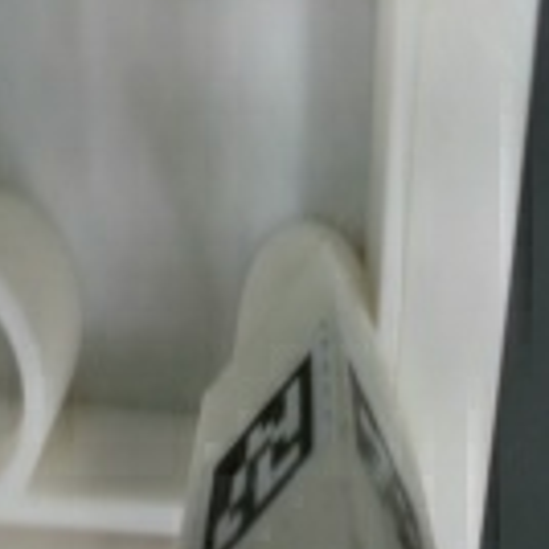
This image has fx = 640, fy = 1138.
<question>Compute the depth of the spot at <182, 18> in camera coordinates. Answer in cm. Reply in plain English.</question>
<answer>Close to 14.2 cm.</answer>
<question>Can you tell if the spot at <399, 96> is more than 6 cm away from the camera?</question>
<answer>Yes.</answer>
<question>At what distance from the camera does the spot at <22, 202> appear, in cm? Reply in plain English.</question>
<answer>Around 14.9 cm.</answer>
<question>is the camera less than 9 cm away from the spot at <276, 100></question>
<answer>No.</answer>
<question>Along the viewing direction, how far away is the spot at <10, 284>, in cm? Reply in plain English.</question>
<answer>The spot at <10, 284> sits about 12.9 cm away.</answer>
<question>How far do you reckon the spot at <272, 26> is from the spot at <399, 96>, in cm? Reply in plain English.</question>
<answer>About 3.5 cm.</answer>
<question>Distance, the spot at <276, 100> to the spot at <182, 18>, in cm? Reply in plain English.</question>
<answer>They're about 2.2 cm apart.</answer>
